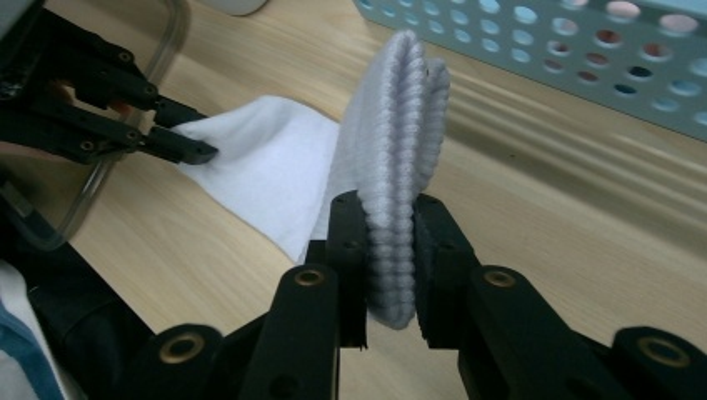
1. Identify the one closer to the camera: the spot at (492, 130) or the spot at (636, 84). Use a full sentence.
The nearer to the camera, of the spot at (492, 130) and the spot at (636, 84), is the spot at (636, 84).
